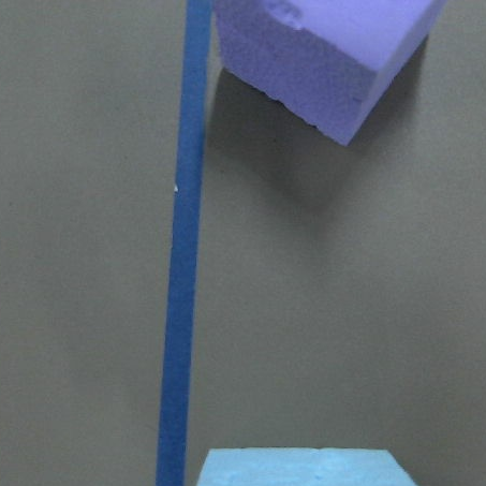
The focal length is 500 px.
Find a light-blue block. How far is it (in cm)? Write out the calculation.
Position in the image: (243, 482)
Endpoints: (199, 481), (412, 481)
Size in the image = 412 - 199 = 213 px
True size ≈ 6.1 cm
Depth = focal length * true size / size in the image = 500 * 6.1 / 213 = 14.3 cm
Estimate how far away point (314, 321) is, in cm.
18.0
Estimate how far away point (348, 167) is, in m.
0.19
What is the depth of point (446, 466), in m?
0.17
